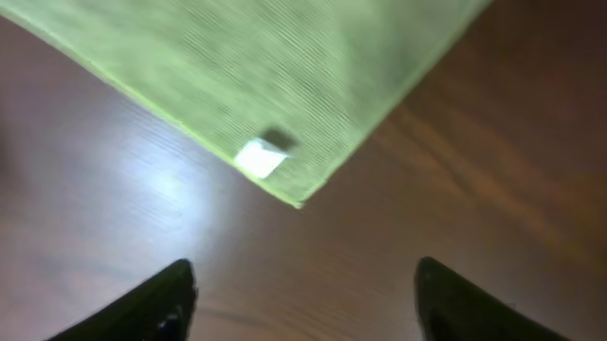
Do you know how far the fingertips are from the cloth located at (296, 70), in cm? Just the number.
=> 13.6
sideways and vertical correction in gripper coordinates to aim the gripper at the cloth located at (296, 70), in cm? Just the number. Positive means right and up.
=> (-0.4, 4.8)
